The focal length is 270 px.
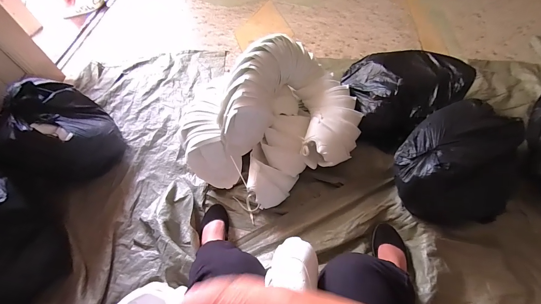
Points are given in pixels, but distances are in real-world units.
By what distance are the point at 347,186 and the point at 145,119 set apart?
34.82 inches

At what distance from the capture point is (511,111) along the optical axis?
1.070 metres

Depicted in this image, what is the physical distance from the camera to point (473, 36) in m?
1.335

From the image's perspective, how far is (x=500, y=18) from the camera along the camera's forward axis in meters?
1.383

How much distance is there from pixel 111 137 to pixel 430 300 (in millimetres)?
1144

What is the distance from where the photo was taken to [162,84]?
4.211 feet

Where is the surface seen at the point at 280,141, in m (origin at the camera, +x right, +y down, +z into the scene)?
(0.036, -0.037, 0.915)

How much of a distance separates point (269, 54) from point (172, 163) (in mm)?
549

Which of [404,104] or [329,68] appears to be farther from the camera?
[329,68]

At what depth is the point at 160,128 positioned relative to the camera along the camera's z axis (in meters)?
1.139

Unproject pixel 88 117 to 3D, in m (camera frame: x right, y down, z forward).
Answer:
(-0.695, -0.133, 1.021)

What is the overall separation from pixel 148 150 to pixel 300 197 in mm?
632

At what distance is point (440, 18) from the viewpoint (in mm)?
1444

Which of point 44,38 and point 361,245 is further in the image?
point 44,38

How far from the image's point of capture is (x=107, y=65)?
1.373 metres

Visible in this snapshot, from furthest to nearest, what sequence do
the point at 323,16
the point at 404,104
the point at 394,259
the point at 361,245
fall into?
the point at 323,16 → the point at 404,104 → the point at 361,245 → the point at 394,259

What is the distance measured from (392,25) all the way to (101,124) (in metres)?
1.463

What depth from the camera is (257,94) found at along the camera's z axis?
0.872 m

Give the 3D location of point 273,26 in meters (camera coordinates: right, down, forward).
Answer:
(0.014, -0.703, 1.498)

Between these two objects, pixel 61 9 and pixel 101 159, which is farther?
pixel 61 9

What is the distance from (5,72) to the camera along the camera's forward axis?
1.115 meters

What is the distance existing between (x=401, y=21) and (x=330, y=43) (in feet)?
1.375

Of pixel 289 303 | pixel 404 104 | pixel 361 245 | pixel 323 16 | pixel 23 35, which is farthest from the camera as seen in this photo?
pixel 323 16
